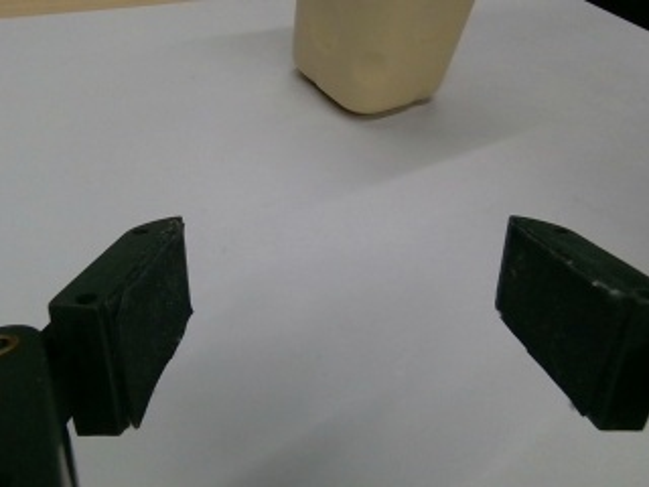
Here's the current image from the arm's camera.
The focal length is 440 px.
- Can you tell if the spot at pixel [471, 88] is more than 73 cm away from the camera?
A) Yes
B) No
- B) No
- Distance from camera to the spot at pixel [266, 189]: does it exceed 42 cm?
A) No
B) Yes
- A) No
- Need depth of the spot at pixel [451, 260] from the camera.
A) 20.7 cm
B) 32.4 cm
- A) 20.7 cm
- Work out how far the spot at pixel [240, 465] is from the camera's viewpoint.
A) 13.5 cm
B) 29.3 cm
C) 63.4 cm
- A) 13.5 cm
